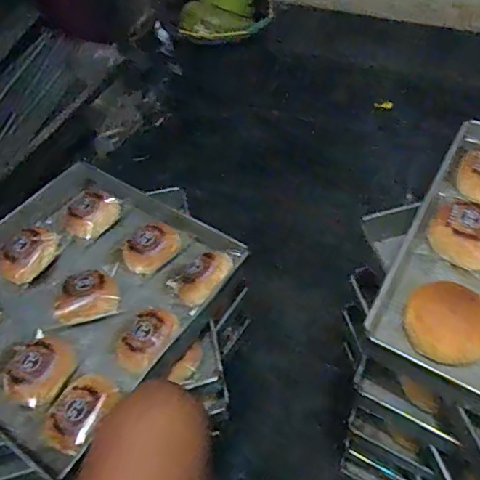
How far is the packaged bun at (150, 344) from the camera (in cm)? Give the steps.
Endpoints: (167, 311), (122, 367)
Physical size ≈ 10.6 cm
Size in pixels = √((167 - 122)² + (367 - 311)²) = 72 px
Focal length ≈ 480 px
Distance = focal length · physical size / size in pixels = 480 · 10.6 / 72 = 70.7 cm
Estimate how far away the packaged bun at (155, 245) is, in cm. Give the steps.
Endpoints: (128, 269), (175, 229)
Physical size ≈ 10.5 cm
Size in pixels = √((175 - 128)² + (269 - 229)²) = 62 px
Distance = focal length · physical size / size in pixels = 480 · 10.5 / 62 = 81.3 cm
